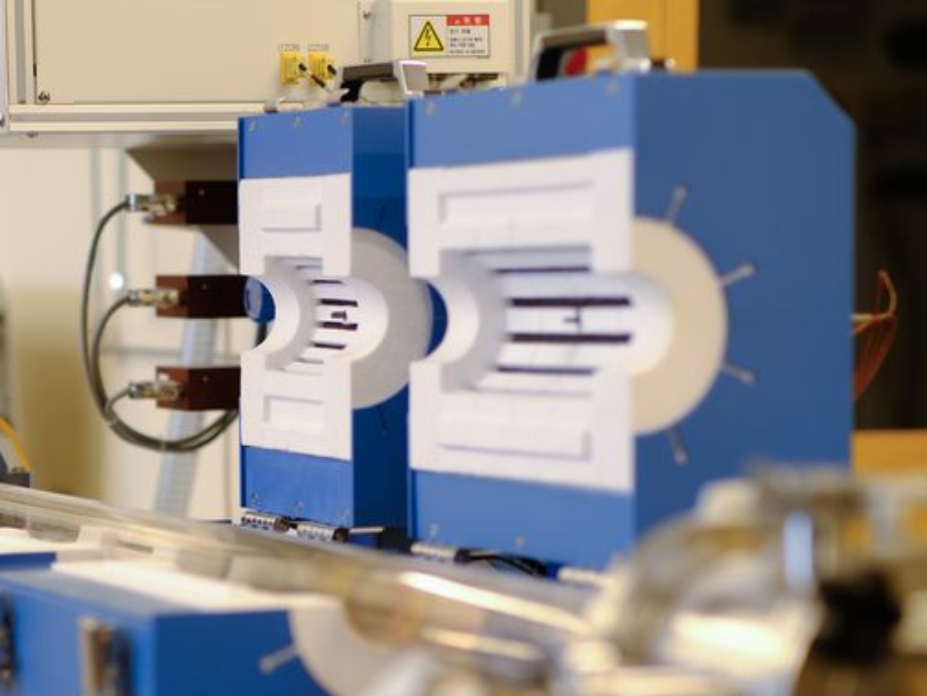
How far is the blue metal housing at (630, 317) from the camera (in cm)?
207.8
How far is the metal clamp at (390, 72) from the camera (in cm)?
269.3
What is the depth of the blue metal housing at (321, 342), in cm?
249.1
